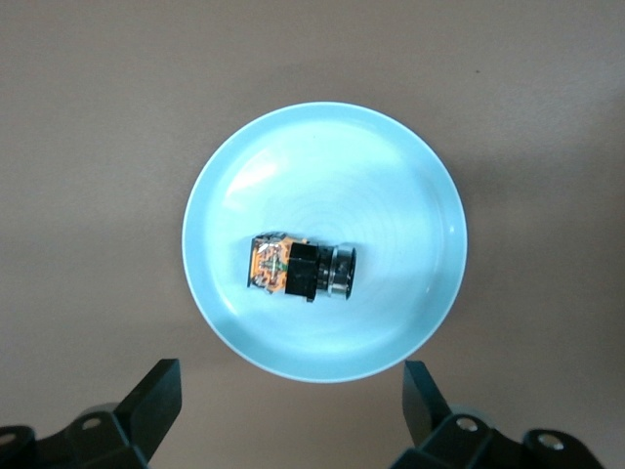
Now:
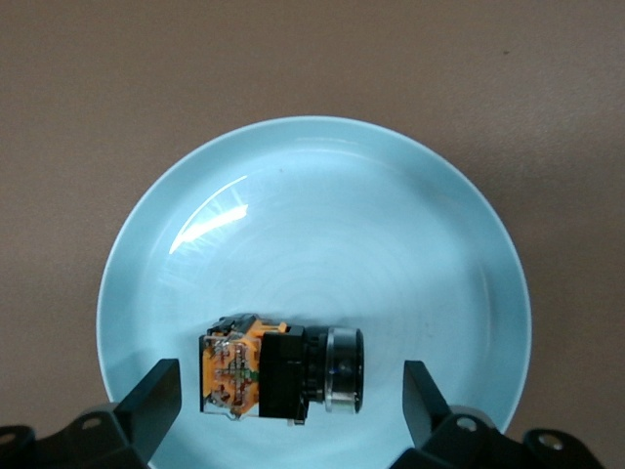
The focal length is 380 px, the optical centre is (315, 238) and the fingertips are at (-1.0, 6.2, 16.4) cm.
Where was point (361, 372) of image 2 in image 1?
[352, 274]
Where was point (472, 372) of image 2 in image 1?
[425, 287]
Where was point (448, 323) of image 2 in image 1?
[414, 253]
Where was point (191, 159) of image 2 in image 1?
[251, 127]
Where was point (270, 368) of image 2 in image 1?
[295, 264]
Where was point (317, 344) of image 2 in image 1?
[326, 253]
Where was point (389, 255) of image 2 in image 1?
[380, 203]
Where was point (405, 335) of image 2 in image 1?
[385, 258]
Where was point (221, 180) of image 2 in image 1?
[272, 139]
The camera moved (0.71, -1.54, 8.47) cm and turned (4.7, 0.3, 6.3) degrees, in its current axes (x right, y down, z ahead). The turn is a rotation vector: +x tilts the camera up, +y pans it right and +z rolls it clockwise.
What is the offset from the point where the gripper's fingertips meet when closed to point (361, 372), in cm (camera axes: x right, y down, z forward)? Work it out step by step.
Match in image 1: (352, 274)
Lens distortion: small
With the camera's turn undone = (352, 274) rotated by (-4.7, -0.3, -6.3) degrees = (356, 301)
Shift in y = 301 - 372 = -71 px
Pixels from centre = 301 - 238 = 63 px
Depth = (focal length * move down - pixels from centre * move ahead) / shift = (380 * (-1.54) - 63 * 8.47) / (-71) = (-585.2 - 533.61) / (-71) = -1118.81 / (-71) = 15.8 cm
Right of the camera = (x - centre x) * depth / focal length = (361 - 315) * 15.8 / 380 = 1.9 cm
Down from the camera = (y - centre y) * depth / focal length = (372 - 238) * 15.8 / 380 = 5.6 cm
Offset = (right, down, depth) - fingertips = (1.9, 5.6, 15.8) - (-1.0, 6.2, 16.4) = (2.9, -0.6, -0.6) cm
If I closed now, would that point be between the fingertips? maybe
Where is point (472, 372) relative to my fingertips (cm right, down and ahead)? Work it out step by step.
Match in image 1: (425, 287)
Lens distortion: small
With the camera's turn undone = (425, 287) rotated by (-4.7, -0.3, -6.3) degrees = (431, 306)
Shift in y = 306 - 372 = -66 px
Pixels from centre = 306 - 238 = 68 px
Depth = (focal length * move down - pixels from centre * move ahead) / shift = (380 * (-1.54) - 68 * 8.47) / (-66) = (-585.2 - 575.96) / (-66) = -1161.16 / (-66) = 17.6 cm
Right of the camera = (x - centre x) * depth / focal length = (472 - 315) * 17.6 / 380 = 7.3 cm
Down from the camera = (y - centre y) * depth / focal length = (372 - 238) * 17.6 / 380 = 6.2 cm
Offset = (right, down, depth) - fingertips = (7.3, 6.2, 17.6) - (-1.0, 6.2, 16.4) = (8.3, 0.0, 1.2) cm
If I closed now, would that point be between the fingertips? no
